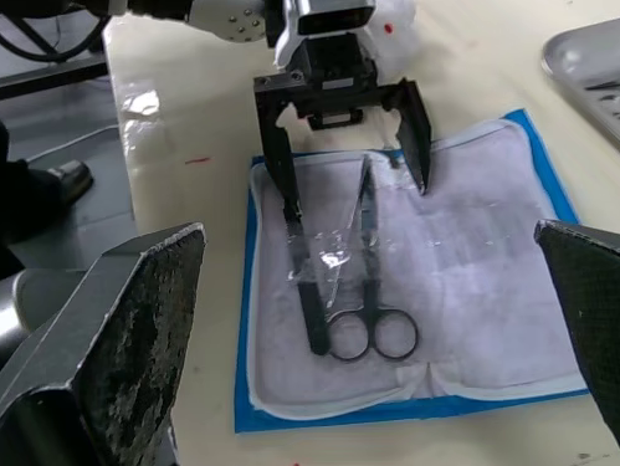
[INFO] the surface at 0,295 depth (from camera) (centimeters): 33.4
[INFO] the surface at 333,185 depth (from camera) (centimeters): 29.7
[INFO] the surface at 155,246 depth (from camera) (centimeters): 7.7
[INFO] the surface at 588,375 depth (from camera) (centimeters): 8.3
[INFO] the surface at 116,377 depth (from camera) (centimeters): 6.4
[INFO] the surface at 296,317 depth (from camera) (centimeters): 24.7
